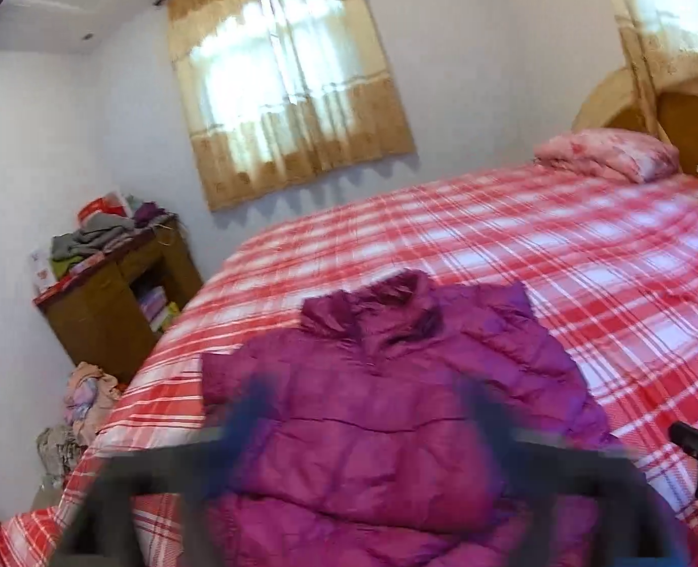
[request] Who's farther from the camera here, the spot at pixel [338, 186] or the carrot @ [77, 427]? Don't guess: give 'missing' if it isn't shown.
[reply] missing
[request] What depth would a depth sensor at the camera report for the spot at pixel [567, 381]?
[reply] 0.229 m
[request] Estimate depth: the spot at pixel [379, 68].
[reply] 1.733 m
